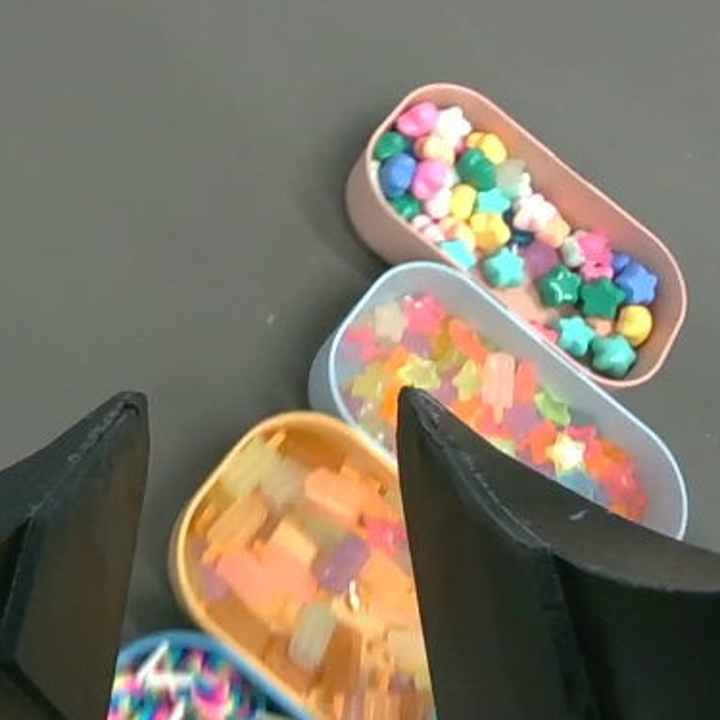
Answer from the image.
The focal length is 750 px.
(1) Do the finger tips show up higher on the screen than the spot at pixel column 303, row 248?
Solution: No.
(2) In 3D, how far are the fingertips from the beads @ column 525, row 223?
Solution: The gap is 31.3 centimeters.
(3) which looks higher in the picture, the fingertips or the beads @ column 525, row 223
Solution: In the picture, the beads @ column 525, row 223 appears higher than the fingertips.
